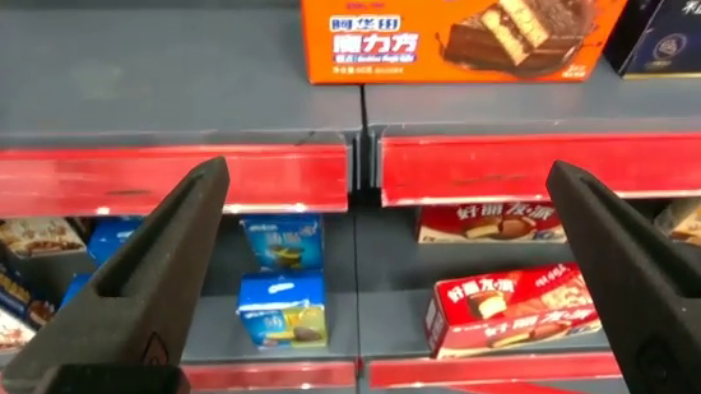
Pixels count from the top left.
Are the camera and the spot at (301, 203) separated by more than 20cm? (yes/no) yes
Compute the depth difference, the spot at (678, 212) minus the spot at (394, 79). Reply in plain English. 32.9cm, approximately.
Let me know the depth of the spot at (63, 263). Reply in plain English. Close to 61.2cm.
Which has the larger depth value, the spot at (365, 365) or the spot at (246, 290)? Reply in plain English. The spot at (365, 365) sits farther back.
how far away is the spot at (379, 296) from the camera in this shot
Reply in plain English. Close to 59.0cm.
